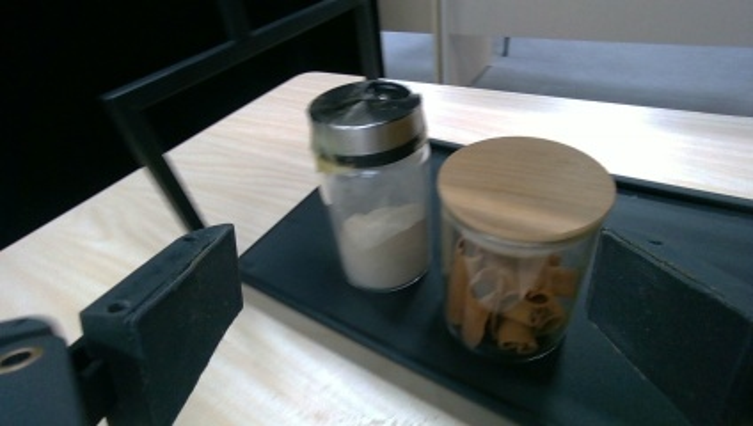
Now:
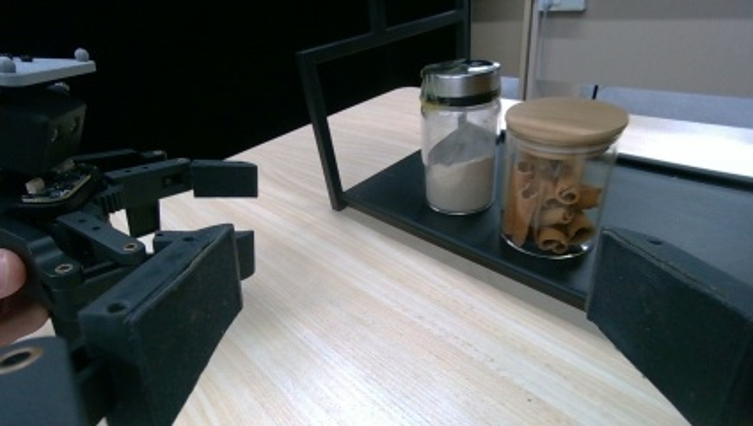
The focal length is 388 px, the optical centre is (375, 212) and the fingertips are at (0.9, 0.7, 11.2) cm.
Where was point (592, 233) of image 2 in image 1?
[565, 320]
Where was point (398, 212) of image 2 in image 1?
[308, 298]
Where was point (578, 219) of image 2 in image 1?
[548, 311]
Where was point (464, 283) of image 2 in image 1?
[408, 412]
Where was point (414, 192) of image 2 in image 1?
[326, 255]
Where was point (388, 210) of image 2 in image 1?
[293, 292]
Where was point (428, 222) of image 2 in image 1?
[350, 318]
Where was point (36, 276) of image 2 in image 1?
out of view
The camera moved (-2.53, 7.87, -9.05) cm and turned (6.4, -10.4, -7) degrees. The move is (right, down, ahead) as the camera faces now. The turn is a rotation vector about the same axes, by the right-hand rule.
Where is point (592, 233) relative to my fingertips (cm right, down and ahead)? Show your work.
Match in image 1: (565, 320)
Lens distortion: small
With the camera's turn undone = (565, 320) rotated by (-6.4, 10.4, 7) degrees = (653, 416)
Shift in y = 416 − 233 = 183 px
Pixels from centre = 416 − 212 = 204 px
Depth = (focal length × move down − pixels from centre × move ahead) ÷ shift = (388 × 7.87 − 204 × (-9.05)) ÷ 183 = (3053.56 − (-1846.2)) ÷ 183 = 4899.76 ÷ 183 = 26.8 cm
Right of the camera = (x − centre x) × depth ÷ focal length = (592 − 375) × 26.8 ÷ 388 = 15.0 cm
Down from the camera = (y − centre y) × depth ÷ focal length = (233 − 212) × 26.8 ÷ 388 = 1.5 cm
From the fingertips = (right, down, depth) − fingertips = (15.0, 1.5, 26.8) − (0.9, 0.7, 11.2) = (14.1, 0.8, 15.6) cm
Between the fingers? no
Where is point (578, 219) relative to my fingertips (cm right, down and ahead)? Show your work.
Match in image 1: (548, 311)
Lens distortion: small
With the camera's turn undone = (548, 311) rotated by (-6.4, 10.4, 7) degrees = (632, 401)
Shift in y = 401 − 219 = 182 px
Pixels from centre = 401 − 212 = 189 px
Depth = (focal length × move down − pixels from centre × move ahead) ÷ shift = (388 × 7.87 − 189 × (-9.05)) ÷ 182 = (3053.56 − (-1710.45)) ÷ 182 = 4764.01 ÷ 182 = 26.2 cm
Right of the camera = (x − centre x) × depth ÷ focal length = (578 − 375) × 26.2 ÷ 388 = 13.7 cm
Down from the camera = (y − centre y) × depth ÷ focal length = (219 − 212) × 26.2 ÷ 388 = 0.5 cm
From the fingertips = (right, down, depth) − fingertips = (13.7, 0.5, 26.2) − (0.9, 0.7, 11.2) = (12.8, -0.2, 15.0) cm
Between the fingers? no
